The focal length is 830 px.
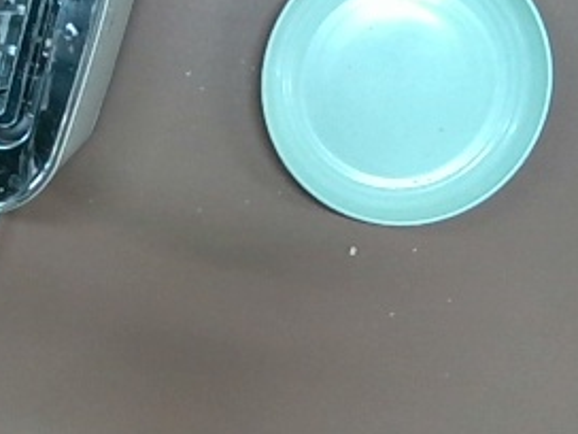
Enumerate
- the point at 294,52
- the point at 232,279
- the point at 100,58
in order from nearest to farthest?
the point at 100,58
the point at 294,52
the point at 232,279

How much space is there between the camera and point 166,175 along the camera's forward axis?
600 millimetres

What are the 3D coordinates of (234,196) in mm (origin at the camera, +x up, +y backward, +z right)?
(15, -610, -41)

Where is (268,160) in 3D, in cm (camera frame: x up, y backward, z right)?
(4.2, -60.6, -1.6)

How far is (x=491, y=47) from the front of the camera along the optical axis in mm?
593

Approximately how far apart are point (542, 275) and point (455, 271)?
66 millimetres

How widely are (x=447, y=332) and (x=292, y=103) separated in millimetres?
216

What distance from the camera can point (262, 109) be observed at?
1.960 ft

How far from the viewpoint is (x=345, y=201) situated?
1.977 feet

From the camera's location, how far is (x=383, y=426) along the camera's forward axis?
0.666m

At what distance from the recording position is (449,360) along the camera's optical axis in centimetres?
65.9

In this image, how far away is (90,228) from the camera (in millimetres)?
603

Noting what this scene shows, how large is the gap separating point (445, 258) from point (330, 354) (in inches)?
4.45

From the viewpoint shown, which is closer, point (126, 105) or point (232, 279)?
point (126, 105)

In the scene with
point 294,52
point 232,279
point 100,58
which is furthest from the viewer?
point 232,279

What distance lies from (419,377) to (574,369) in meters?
0.119

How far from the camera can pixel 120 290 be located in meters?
0.617

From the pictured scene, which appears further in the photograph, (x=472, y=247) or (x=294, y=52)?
(x=472, y=247)

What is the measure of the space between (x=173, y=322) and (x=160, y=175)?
4.50 inches

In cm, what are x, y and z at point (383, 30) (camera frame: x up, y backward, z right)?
(13.1, -58.5, 6.5)

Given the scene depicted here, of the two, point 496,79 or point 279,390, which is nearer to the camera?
point 496,79

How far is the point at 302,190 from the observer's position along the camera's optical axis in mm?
614

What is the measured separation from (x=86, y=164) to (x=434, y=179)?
0.254m
